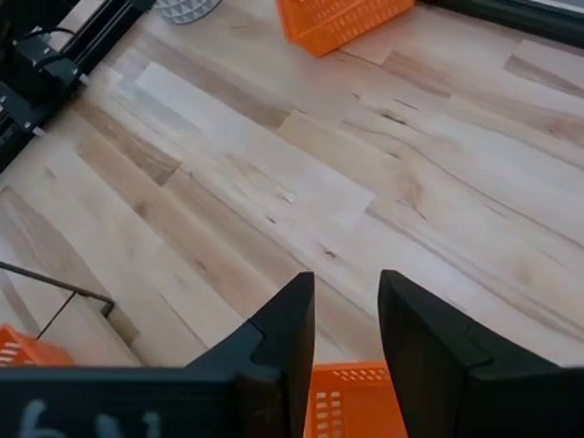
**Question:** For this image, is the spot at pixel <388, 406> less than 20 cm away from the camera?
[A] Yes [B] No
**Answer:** [B] No

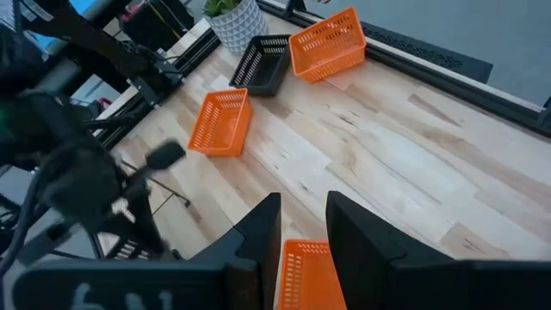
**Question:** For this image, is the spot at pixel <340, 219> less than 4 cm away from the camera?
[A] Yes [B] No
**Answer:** [B] No

